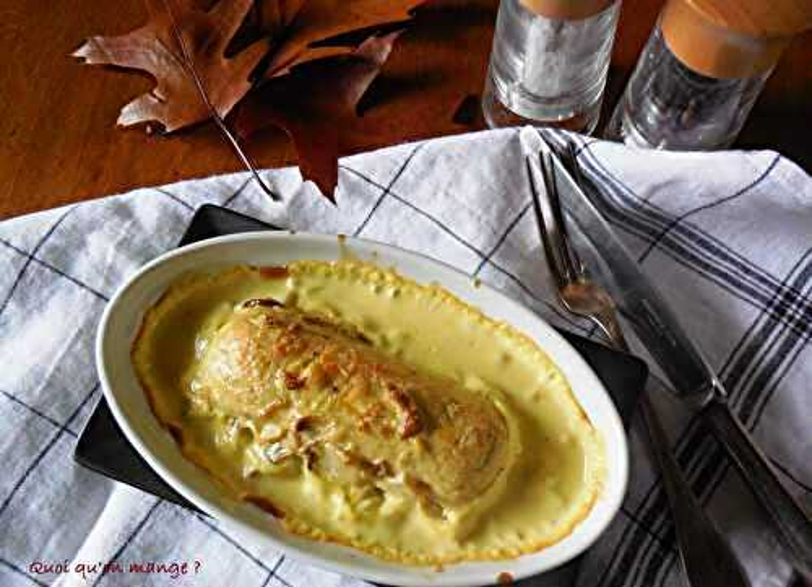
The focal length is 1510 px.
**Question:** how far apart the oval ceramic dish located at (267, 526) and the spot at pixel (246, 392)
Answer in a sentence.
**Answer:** Measured in 3D, the distance from the oval ceramic dish located at (267, 526) to the spot at pixel (246, 392) is 4.8 cm.

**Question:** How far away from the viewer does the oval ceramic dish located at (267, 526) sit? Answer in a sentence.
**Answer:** From the lens, the oval ceramic dish located at (267, 526) is about 53.3 cm away.

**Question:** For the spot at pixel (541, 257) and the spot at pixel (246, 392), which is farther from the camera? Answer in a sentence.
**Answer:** Between the spot at pixel (541, 257) and the spot at pixel (246, 392), the object deeper in the scene is the spot at pixel (541, 257).

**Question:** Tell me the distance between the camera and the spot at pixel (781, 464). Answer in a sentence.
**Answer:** The spot at pixel (781, 464) has a depth from the camera of 60.3 cm.

